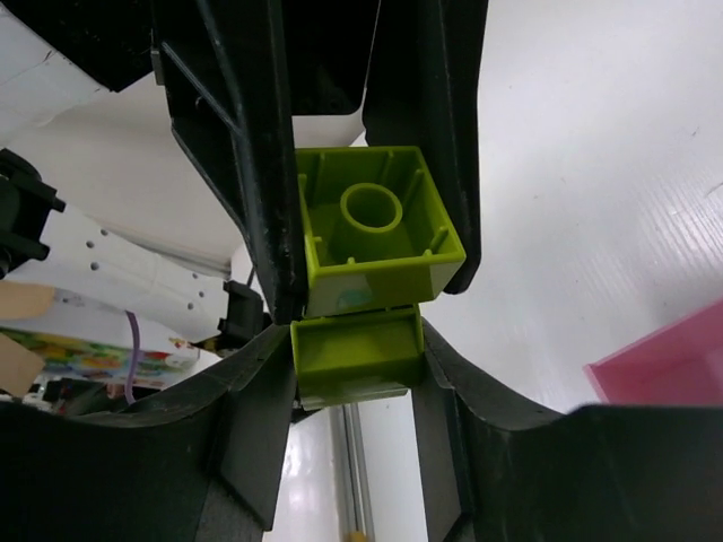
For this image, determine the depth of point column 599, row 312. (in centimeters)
32.4
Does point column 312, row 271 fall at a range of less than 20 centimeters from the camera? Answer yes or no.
Yes
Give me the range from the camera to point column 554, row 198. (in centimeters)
38.2
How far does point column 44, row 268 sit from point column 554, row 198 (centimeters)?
42.8
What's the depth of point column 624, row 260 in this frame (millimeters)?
321
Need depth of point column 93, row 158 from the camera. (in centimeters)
65.3
